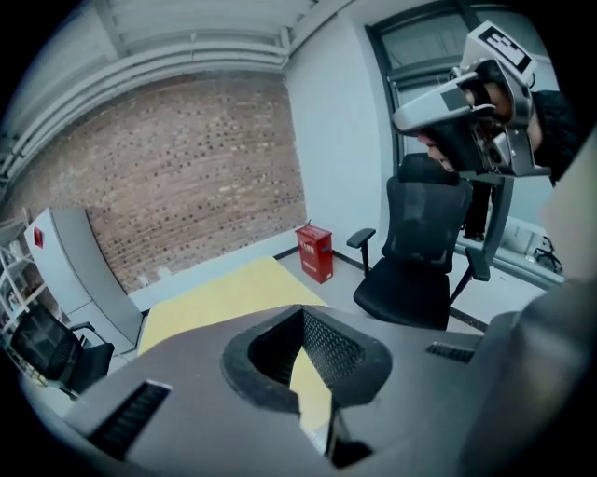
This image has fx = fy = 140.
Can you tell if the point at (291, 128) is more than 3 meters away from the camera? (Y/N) N
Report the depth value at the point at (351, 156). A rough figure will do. Roughly 1.09 meters.
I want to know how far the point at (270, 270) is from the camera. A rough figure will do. Close to 0.53 meters.
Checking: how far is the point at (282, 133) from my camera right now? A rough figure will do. It's 1.49 meters away.
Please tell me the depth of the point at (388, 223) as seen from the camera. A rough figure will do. 1.19 meters or so.
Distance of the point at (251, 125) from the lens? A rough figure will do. Somewhere near 1.28 meters.
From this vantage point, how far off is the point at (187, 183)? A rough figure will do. Depth: 1.12 meters.
